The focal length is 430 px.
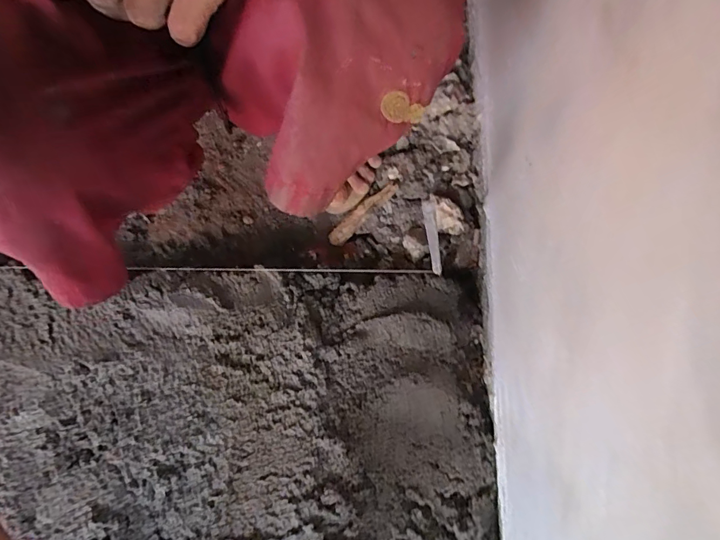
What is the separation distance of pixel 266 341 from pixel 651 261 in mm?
404

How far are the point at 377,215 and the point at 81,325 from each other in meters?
0.391

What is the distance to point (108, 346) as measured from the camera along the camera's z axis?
0.510 meters

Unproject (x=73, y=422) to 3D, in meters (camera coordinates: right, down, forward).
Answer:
(-0.331, 0.176, 0.498)

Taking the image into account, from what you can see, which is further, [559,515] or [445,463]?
[445,463]

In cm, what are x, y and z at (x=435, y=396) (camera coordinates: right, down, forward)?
(8.6, 14.5, 49.5)

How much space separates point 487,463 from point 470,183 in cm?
34.1

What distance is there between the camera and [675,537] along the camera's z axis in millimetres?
188

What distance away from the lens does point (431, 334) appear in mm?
507

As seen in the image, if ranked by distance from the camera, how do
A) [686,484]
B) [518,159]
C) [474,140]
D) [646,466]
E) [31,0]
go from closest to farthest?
[686,484] → [646,466] → [31,0] → [518,159] → [474,140]

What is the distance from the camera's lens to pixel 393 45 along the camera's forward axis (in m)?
0.204

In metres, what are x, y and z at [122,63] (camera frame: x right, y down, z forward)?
(-0.157, -0.136, 0.284)

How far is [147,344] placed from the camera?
0.513 metres

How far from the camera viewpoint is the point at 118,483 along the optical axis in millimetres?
476

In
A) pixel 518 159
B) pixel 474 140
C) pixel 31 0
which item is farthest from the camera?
pixel 474 140

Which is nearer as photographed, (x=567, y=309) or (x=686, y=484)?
(x=686, y=484)

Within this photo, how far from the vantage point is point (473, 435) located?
1.588 ft

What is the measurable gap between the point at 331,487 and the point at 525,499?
0.200 meters

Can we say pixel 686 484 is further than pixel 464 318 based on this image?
No

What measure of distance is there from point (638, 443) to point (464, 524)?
30.5 centimetres

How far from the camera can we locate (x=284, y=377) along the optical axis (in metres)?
0.505

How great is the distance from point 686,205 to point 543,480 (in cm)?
24.3

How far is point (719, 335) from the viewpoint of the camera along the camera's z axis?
0.164 metres
